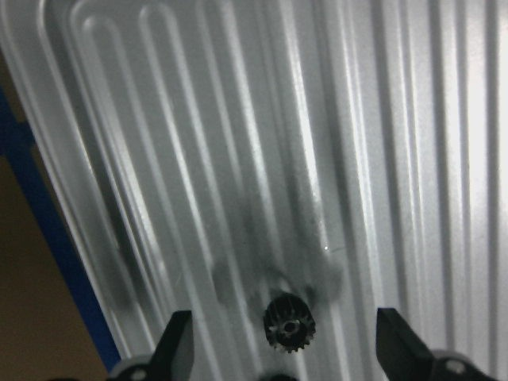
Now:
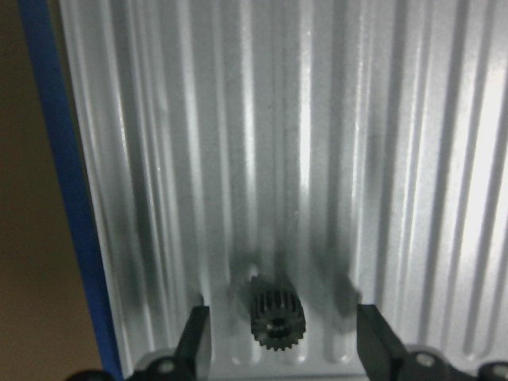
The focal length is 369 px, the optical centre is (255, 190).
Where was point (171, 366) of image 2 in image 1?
on the gripper
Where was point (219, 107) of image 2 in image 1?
[204, 249]
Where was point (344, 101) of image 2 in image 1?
[306, 227]
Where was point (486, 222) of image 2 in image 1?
[447, 297]
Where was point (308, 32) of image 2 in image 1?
[265, 182]
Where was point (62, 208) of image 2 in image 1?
[92, 342]
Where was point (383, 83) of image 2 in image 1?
[336, 208]
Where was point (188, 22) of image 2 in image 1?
[167, 192]
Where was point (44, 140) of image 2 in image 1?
[68, 294]
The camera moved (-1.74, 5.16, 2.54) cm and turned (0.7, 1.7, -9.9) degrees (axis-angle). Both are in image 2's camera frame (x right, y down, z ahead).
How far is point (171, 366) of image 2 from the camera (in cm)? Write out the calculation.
In image 1: it moves with the camera, so can't triangulate
Depth by eye ≈ 10.6 cm
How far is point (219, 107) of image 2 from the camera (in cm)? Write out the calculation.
In image 1: (204, 249)
Lens distortion: small
Without the rotation = (204, 249) rotated by (-0.7, -1.7, 9.9) degrees = (183, 243)
Disparity in y = 243 - 107 = 136 px
Pixels from centre = 243 - 190 = 53 px
Depth = (focal length × move down - pixels from centre × move ahead) / disparity = (369 × 5.16 - 53 × 2.54) / 136 = (1904.04 - 134.62) / 136 = 1769.42 / 136 = 13.0 cm
